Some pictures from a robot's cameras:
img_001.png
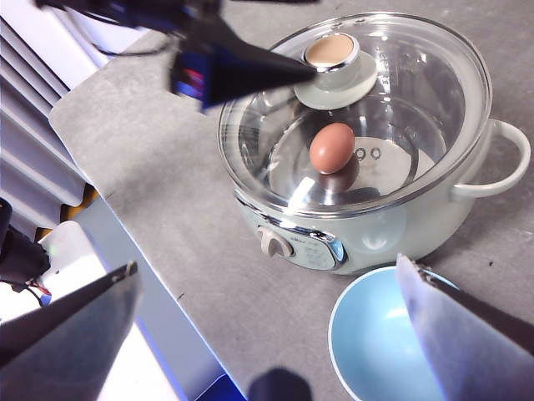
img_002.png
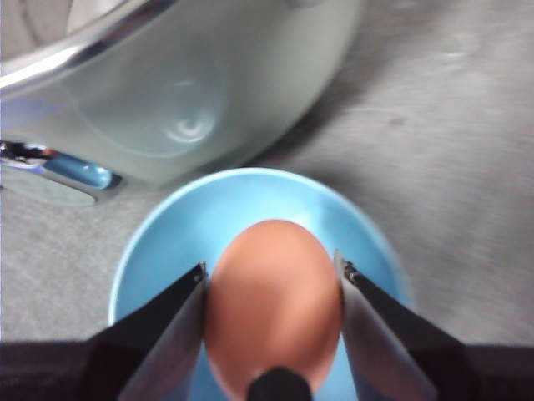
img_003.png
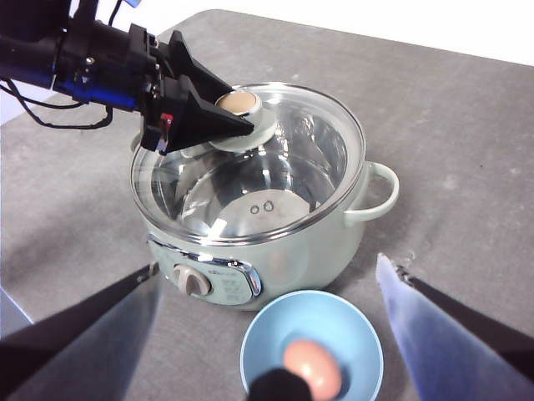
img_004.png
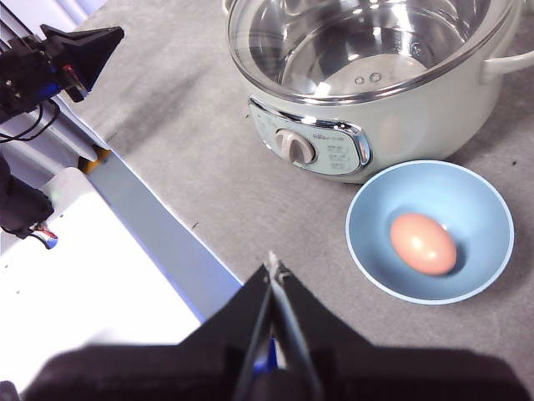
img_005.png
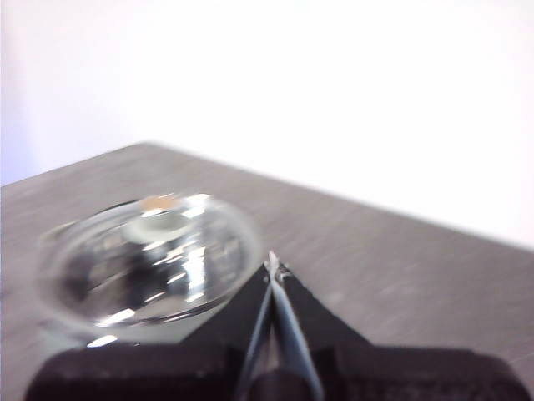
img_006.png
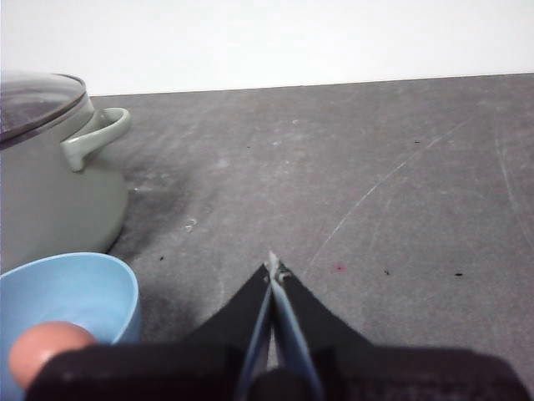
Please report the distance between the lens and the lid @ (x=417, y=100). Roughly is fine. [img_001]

385 mm.

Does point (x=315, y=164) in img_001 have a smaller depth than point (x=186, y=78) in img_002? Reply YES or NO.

NO.

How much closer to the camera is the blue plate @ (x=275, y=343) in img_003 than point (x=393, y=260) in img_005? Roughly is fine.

298 mm.

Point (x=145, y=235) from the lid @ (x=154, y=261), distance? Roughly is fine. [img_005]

134 mm.

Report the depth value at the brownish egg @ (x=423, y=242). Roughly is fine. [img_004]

304 mm.

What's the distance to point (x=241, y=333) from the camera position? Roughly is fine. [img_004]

84 mm.

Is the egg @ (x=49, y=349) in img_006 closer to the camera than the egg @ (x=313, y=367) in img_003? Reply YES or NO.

YES.

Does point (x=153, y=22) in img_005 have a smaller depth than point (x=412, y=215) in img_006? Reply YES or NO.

NO.

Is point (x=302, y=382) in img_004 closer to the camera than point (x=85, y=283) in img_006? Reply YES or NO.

YES.

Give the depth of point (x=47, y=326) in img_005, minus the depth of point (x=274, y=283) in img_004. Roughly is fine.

237 mm.

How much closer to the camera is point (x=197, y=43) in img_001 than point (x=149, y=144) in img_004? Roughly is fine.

248 mm.

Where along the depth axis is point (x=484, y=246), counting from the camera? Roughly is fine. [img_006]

312 mm.

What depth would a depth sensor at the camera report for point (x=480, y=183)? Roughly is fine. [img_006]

392 mm.

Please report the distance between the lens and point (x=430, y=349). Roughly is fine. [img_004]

59 mm.

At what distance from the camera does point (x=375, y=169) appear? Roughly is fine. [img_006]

439 mm.

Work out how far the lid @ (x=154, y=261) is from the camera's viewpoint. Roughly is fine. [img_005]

516 mm.

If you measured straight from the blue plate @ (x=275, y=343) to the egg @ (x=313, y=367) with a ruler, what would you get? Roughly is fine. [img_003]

50 mm.

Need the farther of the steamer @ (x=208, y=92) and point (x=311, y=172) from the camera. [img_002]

Point (x=311, y=172).

